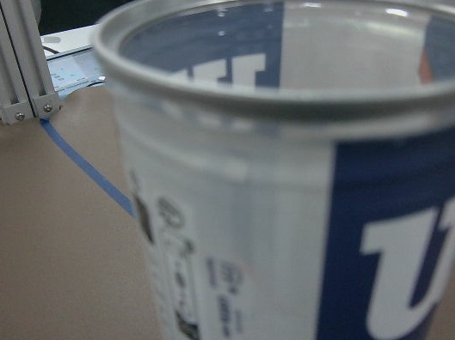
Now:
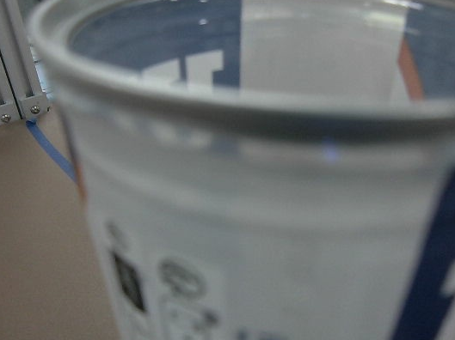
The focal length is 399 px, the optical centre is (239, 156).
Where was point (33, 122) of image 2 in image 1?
[47, 120]
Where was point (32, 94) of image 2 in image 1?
[44, 93]
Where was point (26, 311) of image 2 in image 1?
[53, 298]
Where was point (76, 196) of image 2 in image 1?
[92, 190]
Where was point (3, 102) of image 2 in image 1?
[18, 101]
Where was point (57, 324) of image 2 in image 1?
[83, 310]
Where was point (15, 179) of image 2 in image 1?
[33, 174]
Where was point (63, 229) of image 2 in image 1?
[82, 222]
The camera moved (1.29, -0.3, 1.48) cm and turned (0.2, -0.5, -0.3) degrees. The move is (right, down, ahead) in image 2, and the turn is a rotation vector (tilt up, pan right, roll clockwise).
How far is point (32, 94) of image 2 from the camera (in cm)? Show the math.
Same point in image 1: (44, 93)
Lens distortion: small
With the camera's turn undone = (44, 93) rotated by (-0.2, 0.5, 0.3) degrees = (49, 94)
Disparity in x = 49 − 32 = 17 px
Pixels from centre = 49 − 239 = -190 px
Depth = (focal length × move right − pixels from centre × move ahead) / disparity = (399 × 1.29 − (-190) × 1.48) / 17 = (514.71 − (-281.2)) / 17 = 795.91 / 17 = 46.8 cm
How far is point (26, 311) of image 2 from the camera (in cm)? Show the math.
Same point in image 1: (53, 298)
Lens distortion: small
With the camera's turn undone = (53, 298) rotated by (-0.2, 0.5, 0.3) degrees = (56, 298)
Disparity in x = 56 − 26 = 30 px
Pixels from centre = 56 − 239 = -183 px
Depth = (focal length × move right − pixels from centre × move ahead) / disparity = (399 × 1.29 − (-183) × 1.48) / 30 = (514.71 − (-270.84)) / 30 = 785.55 / 30 = 26.2 cm
